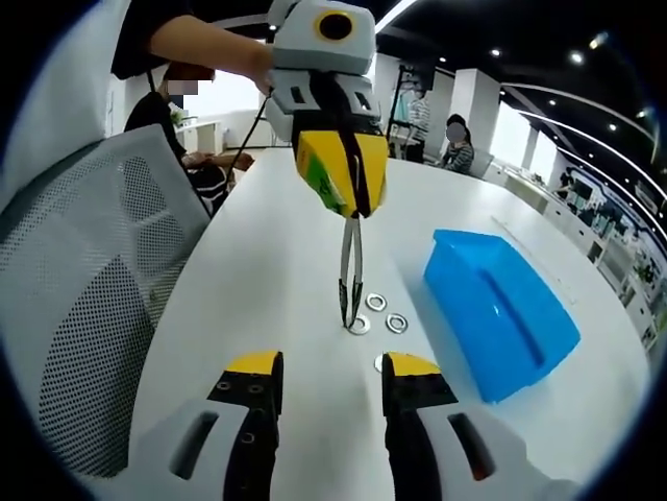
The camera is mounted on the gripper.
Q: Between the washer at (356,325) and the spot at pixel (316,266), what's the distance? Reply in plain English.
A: They're about 7.5 cm apart.
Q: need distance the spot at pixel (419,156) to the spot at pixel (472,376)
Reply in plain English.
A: Close to 259.3 cm.
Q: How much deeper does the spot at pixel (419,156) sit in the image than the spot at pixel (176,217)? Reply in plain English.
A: The spot at pixel (419,156) sits 200.8 cm further back.
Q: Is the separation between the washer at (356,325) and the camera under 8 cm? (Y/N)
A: N.
